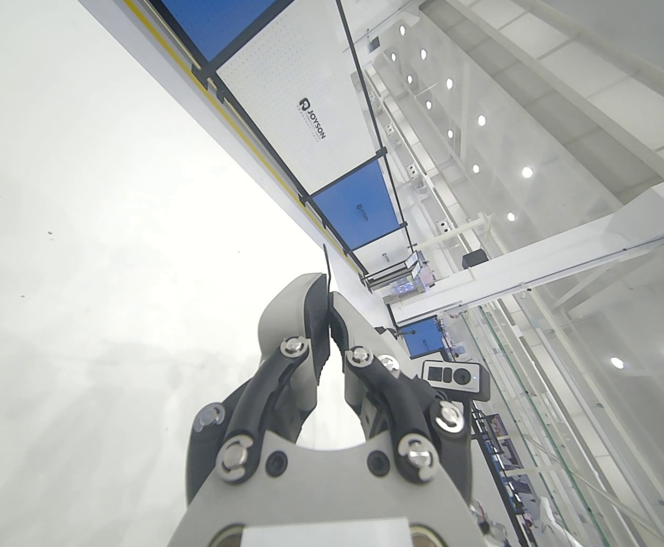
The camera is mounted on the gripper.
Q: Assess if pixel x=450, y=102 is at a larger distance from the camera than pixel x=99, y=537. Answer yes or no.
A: Yes.
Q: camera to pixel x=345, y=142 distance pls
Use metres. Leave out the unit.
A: 2.41
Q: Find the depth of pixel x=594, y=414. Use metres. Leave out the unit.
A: 3.58
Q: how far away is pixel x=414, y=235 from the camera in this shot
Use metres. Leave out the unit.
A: 4.95
